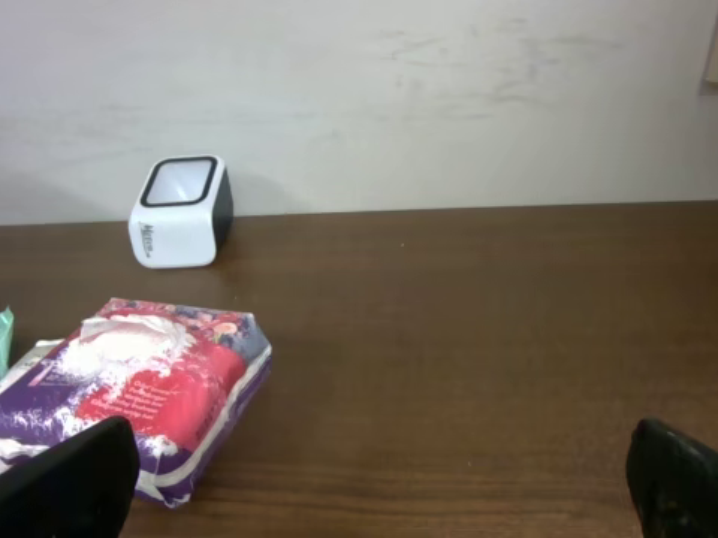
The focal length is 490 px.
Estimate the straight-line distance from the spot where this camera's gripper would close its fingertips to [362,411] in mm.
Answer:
243

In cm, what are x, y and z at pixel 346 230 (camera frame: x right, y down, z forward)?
(-1.5, -4.6, 58.6)

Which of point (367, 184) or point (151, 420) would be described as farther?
point (367, 184)

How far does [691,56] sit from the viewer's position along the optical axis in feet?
1.70

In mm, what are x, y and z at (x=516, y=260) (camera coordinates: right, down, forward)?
(163, -8, 495)

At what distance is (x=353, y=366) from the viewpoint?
1.217 feet

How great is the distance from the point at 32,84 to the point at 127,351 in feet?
1.55

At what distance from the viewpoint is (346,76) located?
557 mm

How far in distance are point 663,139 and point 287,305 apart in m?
0.48

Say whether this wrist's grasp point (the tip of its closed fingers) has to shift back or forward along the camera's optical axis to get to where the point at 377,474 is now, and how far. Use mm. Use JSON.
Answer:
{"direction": "forward", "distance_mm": 191}

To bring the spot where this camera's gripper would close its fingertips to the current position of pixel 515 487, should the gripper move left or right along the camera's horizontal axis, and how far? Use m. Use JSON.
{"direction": "right", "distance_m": 0.085}

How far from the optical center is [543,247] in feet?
1.70

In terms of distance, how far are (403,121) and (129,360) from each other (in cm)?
41.4

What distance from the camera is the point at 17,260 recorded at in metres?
0.58

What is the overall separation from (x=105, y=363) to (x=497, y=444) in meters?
0.24

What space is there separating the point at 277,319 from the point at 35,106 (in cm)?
43.7

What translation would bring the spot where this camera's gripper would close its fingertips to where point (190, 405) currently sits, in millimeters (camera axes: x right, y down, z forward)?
(-99, 43, 184)

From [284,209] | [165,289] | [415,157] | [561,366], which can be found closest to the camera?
[561,366]

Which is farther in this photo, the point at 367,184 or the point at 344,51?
the point at 367,184

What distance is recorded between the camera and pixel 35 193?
0.66m

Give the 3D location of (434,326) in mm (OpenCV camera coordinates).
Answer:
(64, 48, 407)

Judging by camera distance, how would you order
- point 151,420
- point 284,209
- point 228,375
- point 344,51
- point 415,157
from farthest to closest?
point 284,209
point 415,157
point 344,51
point 228,375
point 151,420

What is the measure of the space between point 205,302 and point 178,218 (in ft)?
0.33

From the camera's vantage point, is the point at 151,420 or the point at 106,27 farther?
the point at 106,27

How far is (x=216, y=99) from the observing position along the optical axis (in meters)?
0.58

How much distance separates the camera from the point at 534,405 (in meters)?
0.32

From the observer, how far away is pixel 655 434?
0.08 meters
